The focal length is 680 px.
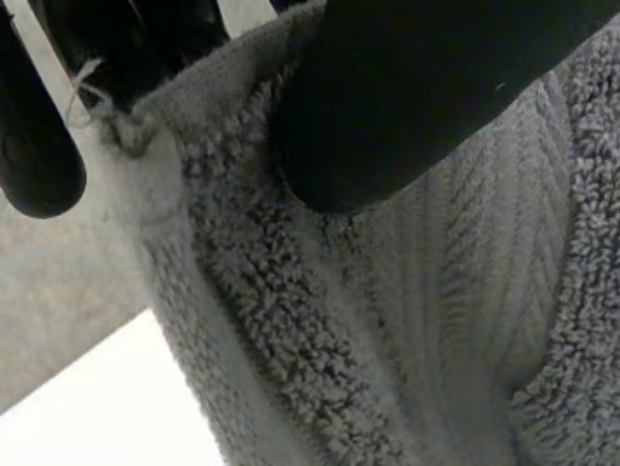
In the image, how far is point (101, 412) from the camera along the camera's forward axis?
1.796 feet

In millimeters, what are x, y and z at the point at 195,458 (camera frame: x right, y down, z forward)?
(-74, 143, 437)

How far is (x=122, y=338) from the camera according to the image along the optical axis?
0.65 meters

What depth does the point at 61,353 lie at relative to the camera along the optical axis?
0.65 metres

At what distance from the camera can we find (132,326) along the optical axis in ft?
2.18

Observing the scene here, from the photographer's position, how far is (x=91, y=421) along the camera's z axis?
1.785ft

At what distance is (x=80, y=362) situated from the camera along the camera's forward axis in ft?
2.12

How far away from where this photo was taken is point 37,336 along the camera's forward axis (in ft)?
2.10

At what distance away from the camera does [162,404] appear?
512mm

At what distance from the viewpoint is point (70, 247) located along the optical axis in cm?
64.0
